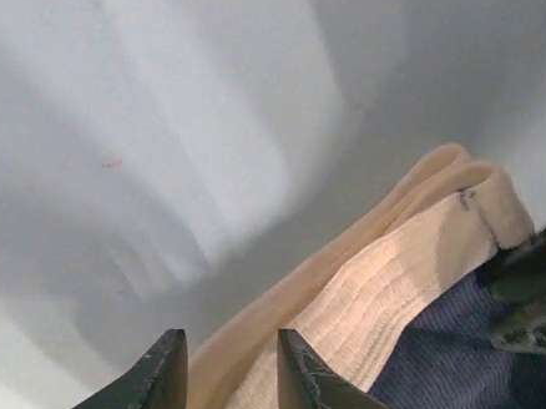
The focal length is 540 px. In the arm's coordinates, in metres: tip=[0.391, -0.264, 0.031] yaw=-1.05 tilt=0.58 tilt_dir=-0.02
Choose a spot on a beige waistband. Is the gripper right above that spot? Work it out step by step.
Beige waistband: pixel (450, 216)
Where the gripper would land: (211, 314)
Error right in the picture ≈ 0.067 m
Error up in the picture ≈ 0.031 m
Picture right, in the arm's axes = (cos(yaw), sin(yaw)) = (cos(-1.05), sin(-1.05)) = (0.498, -0.867)
Picture up, in the arm's axes = (-sin(yaw), cos(yaw)) = (0.867, 0.498)
Move = error right × picture right + error up × picture up = 0.067 × (0.498, -0.867) + 0.031 × (0.867, 0.498) = (0.060, -0.043) m
Goal = tip + move = (0.391, -0.264) + (0.060, -0.043) = (0.451, -0.307) m
Distance to move = √(0.060² + (-0.043)²) = 0.074 m
Lined up (within 0.02 m)? 0.074 ≥ 0.02, so no
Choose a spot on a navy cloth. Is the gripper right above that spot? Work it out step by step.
Navy cloth: pixel (464, 388)
Where the gripper would land: (211, 314)
Error right in the picture ≈ 0.086 m
Error up in the picture ≈ -0.035 m
Picture right, in the arm's axes = (cos(yaw), sin(yaw)) = (cos(-1.05), sin(-1.05)) = (0.498, -0.867)
Picture up, in the arm's axes = (-sin(yaw), cos(yaw)) = (0.867, 0.498)
Move = error right × picture right + error up × picture up = 0.086 × (0.498, -0.867) + (-0.035) × (0.867, 0.498) = (0.012, -0.092) m
Goal = tip + move = (0.391, -0.264) + (0.012, -0.092) = (0.403, -0.356) m
Distance to move = √(0.012² + (-0.092)²) = 0.093 m
Lined up (within 0.02 m)? 0.093 ≥ 0.02, so no
